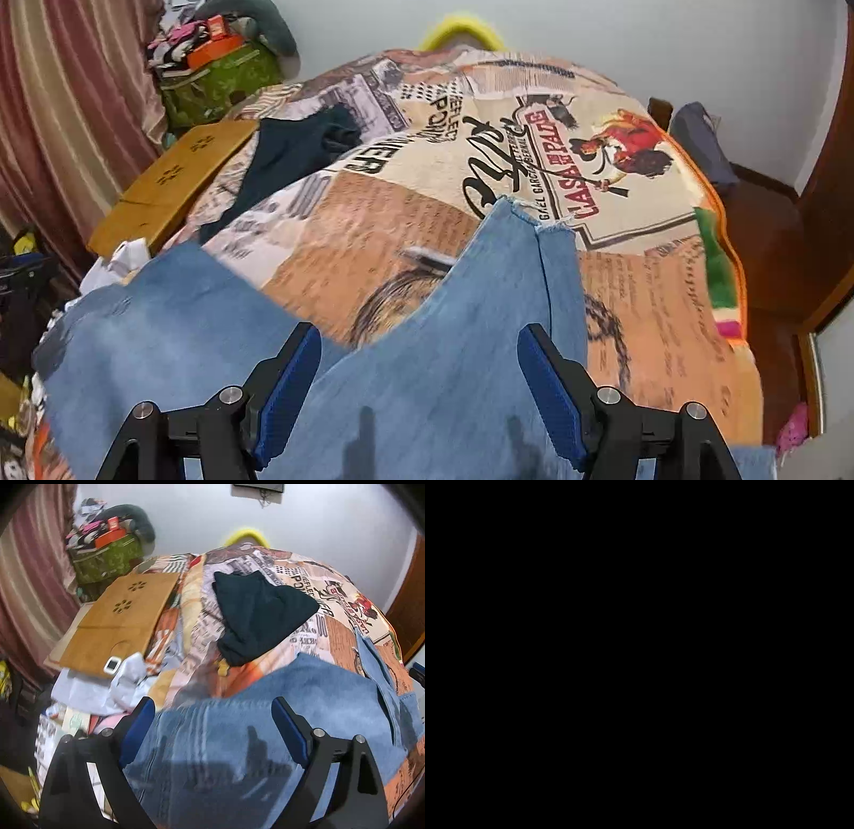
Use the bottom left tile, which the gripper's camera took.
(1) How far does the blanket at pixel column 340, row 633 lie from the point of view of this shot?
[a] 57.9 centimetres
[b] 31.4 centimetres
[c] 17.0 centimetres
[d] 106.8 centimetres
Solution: [b] 31.4 centimetres
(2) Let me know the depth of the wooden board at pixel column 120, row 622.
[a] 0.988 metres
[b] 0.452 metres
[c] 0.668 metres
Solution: [b] 0.452 metres
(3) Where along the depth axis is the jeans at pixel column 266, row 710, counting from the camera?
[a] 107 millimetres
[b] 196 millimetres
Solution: [b] 196 millimetres
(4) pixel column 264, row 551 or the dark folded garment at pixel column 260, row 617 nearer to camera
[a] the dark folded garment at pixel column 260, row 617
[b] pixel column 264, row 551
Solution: [a] the dark folded garment at pixel column 260, row 617
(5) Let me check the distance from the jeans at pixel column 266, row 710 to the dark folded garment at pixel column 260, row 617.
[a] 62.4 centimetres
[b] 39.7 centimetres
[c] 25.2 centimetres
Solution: [c] 25.2 centimetres
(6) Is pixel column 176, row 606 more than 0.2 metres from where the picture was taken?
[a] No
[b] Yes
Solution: [b] Yes
